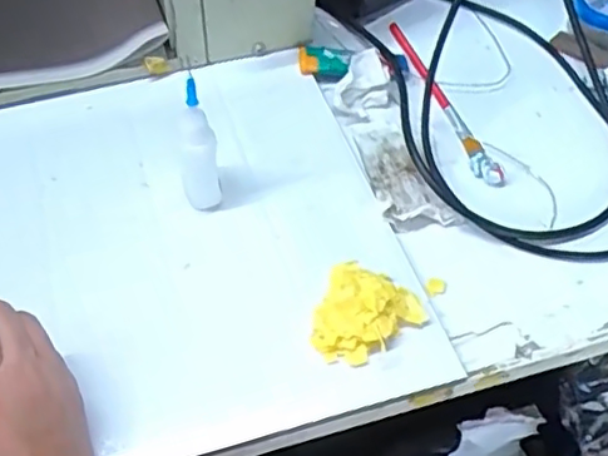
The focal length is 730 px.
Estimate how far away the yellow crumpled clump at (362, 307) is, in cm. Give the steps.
Endpoints: (315, 350), (406, 288)
Real span ≈ 5.9 cm
Apparent span = √((406 - 315)² + (350 - 288)²) = 110 px
Distance from the camera = focal length × real span / apparent span = 730 × 5.9 / 110 = 39.2 cm
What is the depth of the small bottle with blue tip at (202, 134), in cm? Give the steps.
Endpoints: (189, 73), (203, 210)
Real span ≈ 8.2 cm
Apparent span = √((203 - 189)² + (210 - 73)²) = 138 px
Distance from the camera = focal length × real span / apparent span = 730 × 8.2 / 138 = 43.4 cm
